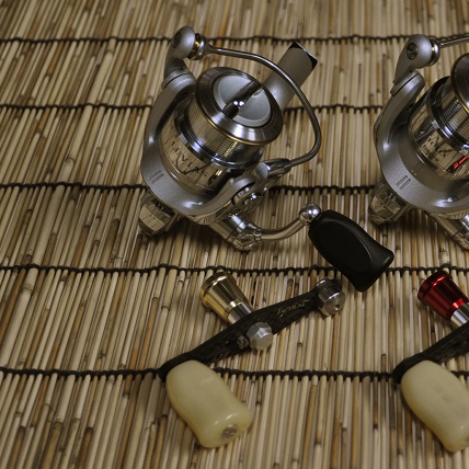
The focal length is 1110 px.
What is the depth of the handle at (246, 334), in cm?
51.5
